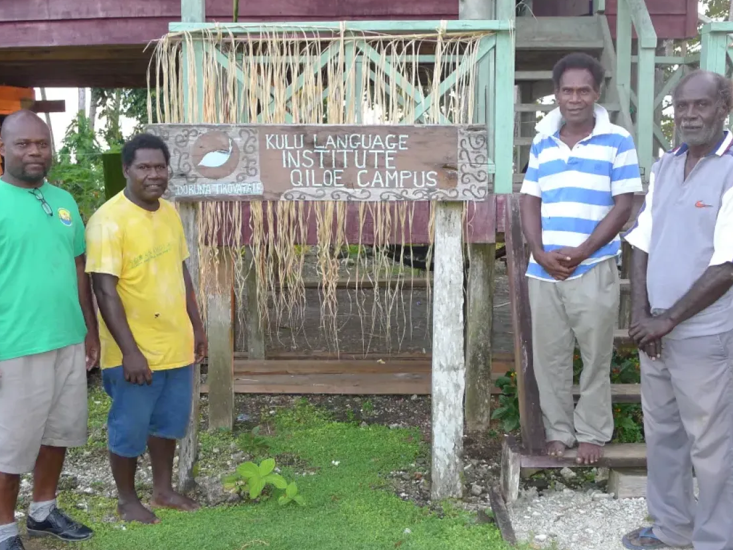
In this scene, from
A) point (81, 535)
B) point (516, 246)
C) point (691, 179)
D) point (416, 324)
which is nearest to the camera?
point (691, 179)

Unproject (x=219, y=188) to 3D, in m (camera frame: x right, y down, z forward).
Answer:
(-0.66, -0.39, 3.80)

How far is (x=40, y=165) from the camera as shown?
3.17 m

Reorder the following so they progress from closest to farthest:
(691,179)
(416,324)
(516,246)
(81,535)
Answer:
(691,179) → (81,535) → (516,246) → (416,324)

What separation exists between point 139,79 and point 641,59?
6265 mm

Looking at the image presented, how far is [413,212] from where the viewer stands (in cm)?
480

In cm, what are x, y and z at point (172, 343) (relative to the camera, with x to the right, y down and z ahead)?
(-80, 28, 351)

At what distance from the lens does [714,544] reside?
305 centimetres

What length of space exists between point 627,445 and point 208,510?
1936mm

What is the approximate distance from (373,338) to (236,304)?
1.38 m

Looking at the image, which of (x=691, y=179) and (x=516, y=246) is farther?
(x=516, y=246)

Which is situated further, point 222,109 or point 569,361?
point 222,109

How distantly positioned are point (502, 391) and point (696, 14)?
4265 millimetres

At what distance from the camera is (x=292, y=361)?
642 cm

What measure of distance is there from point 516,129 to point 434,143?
4.33 meters

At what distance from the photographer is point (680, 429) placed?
10.5 ft

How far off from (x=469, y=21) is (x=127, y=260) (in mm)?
2150

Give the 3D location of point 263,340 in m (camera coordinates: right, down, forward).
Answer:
(-0.80, 0.51, 6.63)

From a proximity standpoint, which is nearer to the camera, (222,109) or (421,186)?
(421,186)

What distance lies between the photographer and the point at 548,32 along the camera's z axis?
279 inches

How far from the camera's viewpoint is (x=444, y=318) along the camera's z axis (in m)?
3.88

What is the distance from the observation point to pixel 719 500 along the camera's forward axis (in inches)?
119

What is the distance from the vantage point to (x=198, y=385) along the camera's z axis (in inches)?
170
